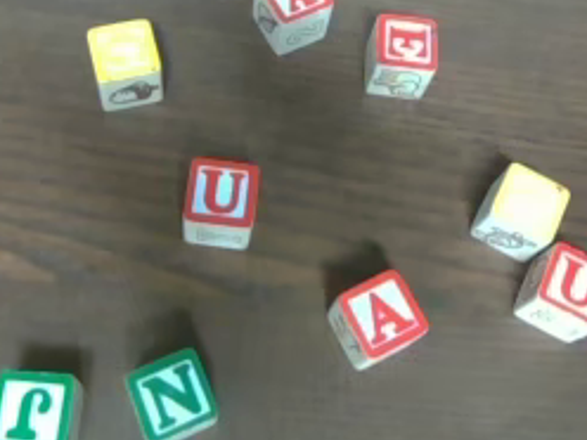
Prompt: Under 720 millimetres from the camera, the point at 413,429? (Y/N)
Response: Y

Prompt: Is the point at 195,400 set back farther from the camera than the point at 526,1? (Y/N)
Response: N

Prompt: Give me the depth of the point at 181,36. Use millimetres. Roughly is fine. Write numbers in words.
Response: Three hundred ninety-four millimetres

Prompt: Please tell me the depth of the point at 76,13 as seen from the camera. Use millimetres. Roughly is fine. Write numbers in words.
Response: Three hundred ninety-two millimetres

Prompt: Guess how far the point at 450,426 is from the lens. Use millimetres. Roughly is fine. Write numbers in words.
Response: Three hundred forty-four millimetres

